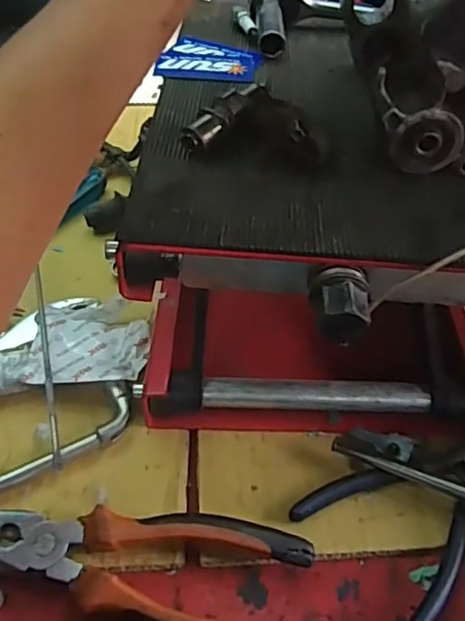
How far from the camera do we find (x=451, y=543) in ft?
1.148

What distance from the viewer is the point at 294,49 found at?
0.469m

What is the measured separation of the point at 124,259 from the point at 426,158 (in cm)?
18.3

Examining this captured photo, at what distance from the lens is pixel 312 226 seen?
12.41 inches

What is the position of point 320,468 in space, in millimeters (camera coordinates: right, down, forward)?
(57, 99, 393)

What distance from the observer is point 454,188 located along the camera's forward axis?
34.1cm

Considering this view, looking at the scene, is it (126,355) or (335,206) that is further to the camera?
(126,355)

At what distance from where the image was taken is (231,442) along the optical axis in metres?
0.403

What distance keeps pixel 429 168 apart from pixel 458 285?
75 millimetres

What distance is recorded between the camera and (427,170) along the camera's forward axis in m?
0.347

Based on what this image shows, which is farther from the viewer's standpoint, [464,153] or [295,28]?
[295,28]

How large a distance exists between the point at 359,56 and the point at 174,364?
260 mm

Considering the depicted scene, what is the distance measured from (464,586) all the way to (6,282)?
29.7 cm

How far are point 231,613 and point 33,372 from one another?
197 mm

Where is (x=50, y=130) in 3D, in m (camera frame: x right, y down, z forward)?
(-0.070, -0.070, 0.229)

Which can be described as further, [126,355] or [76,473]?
[126,355]

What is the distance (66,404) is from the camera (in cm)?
41.8

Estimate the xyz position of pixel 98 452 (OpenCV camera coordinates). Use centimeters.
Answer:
(-8.5, 9.0, 39.7)

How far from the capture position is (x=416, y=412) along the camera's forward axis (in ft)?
1.311

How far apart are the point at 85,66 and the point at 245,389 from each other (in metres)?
0.237

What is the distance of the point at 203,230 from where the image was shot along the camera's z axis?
309 millimetres

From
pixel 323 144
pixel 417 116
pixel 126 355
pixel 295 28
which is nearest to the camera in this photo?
pixel 417 116

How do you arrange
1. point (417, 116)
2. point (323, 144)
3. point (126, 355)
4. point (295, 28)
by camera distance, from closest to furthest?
point (417, 116) < point (323, 144) < point (126, 355) < point (295, 28)
